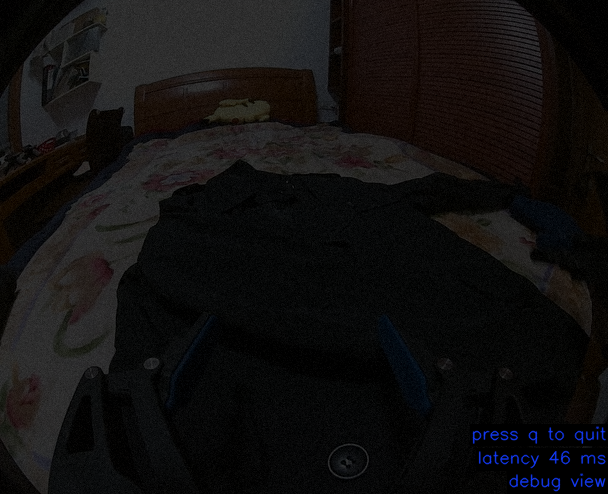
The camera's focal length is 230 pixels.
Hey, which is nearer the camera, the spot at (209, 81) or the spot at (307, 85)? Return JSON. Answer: {"estimate": "spot at (209, 81)"}
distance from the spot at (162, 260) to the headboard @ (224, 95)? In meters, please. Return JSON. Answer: {"estimate_m": 1.640}
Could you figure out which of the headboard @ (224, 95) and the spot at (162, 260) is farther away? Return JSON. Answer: {"estimate": "headboard @ (224, 95)"}
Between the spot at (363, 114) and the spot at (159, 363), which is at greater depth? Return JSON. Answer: {"estimate": "spot at (363, 114)"}
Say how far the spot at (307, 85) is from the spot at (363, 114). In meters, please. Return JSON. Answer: {"estimate_m": 0.617}
